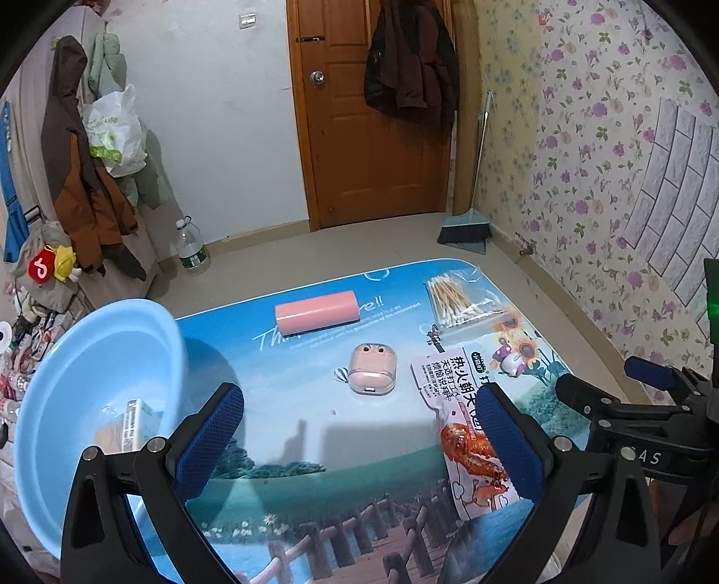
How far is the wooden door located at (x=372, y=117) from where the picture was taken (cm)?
approximately 122cm
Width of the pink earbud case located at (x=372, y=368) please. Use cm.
approximately 4cm
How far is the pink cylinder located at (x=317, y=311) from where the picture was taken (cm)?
approximately 28cm
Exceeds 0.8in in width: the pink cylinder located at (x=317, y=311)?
yes
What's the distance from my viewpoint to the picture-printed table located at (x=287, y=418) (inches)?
approximately 9in
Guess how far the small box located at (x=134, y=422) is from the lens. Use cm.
approximately 15cm
